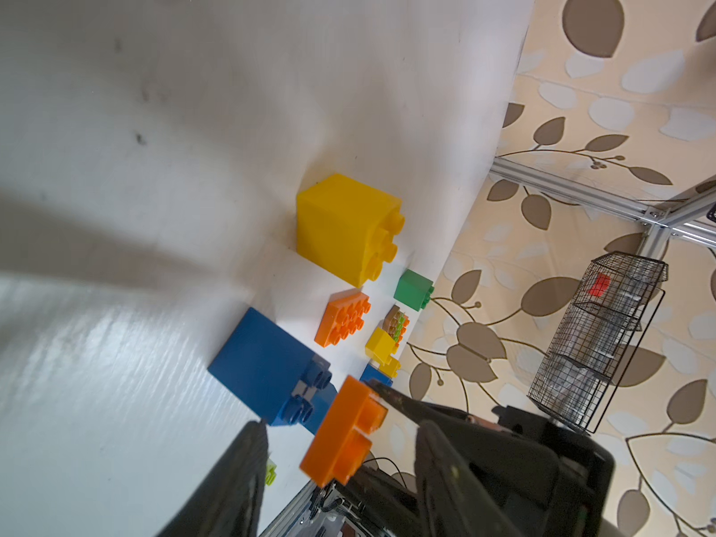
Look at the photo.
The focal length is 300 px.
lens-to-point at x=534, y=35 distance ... 0.49 m
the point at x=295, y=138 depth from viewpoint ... 0.12 m
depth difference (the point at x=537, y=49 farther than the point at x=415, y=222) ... 0.16 m
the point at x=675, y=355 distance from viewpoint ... 0.73 m
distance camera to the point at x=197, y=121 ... 0.08 m
